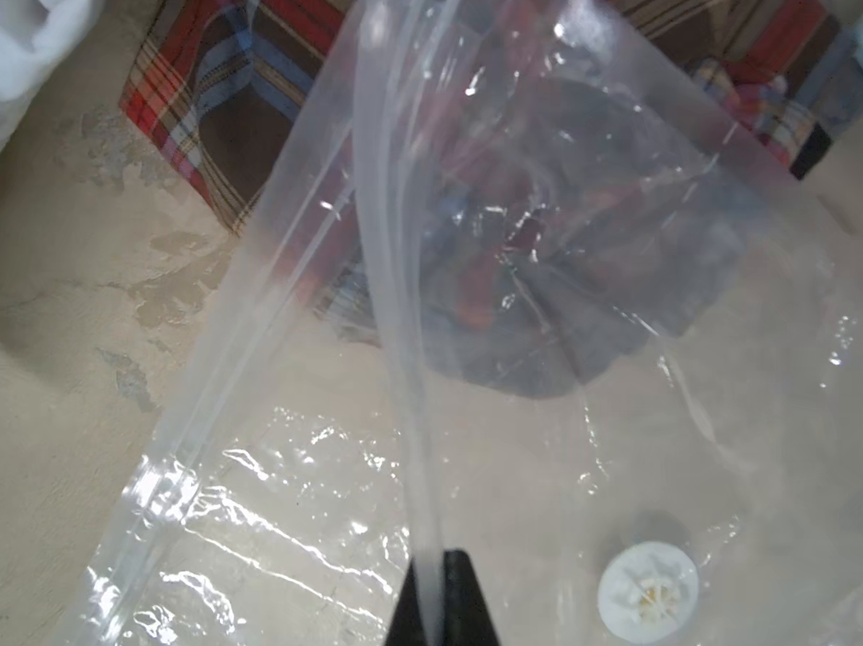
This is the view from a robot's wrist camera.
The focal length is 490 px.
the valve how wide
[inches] 2.3 in
